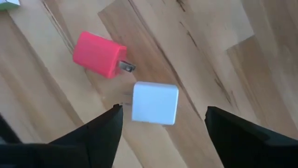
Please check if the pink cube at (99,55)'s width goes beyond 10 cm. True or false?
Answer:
False
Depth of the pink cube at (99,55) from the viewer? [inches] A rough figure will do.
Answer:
5 in
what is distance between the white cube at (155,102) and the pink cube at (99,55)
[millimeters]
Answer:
68 mm
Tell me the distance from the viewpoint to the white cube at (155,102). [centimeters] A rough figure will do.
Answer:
15 cm
